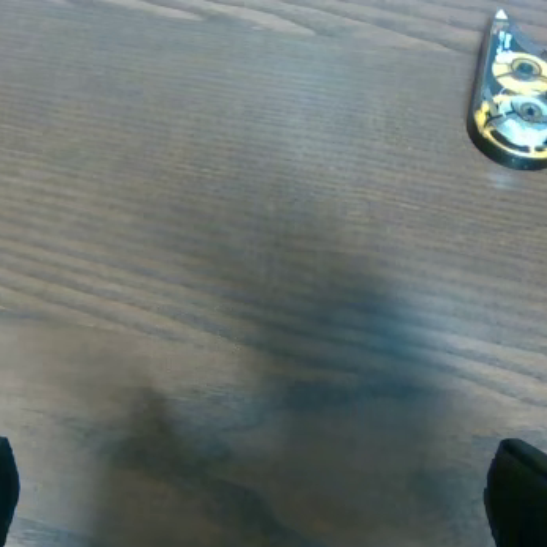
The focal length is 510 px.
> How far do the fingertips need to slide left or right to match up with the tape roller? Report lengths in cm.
Maybe 12.2 cm right.
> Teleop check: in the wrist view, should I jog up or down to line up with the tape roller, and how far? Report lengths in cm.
3.9 cm up in the tool frame.
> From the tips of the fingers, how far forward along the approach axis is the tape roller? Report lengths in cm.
Roughly 16.2 cm.
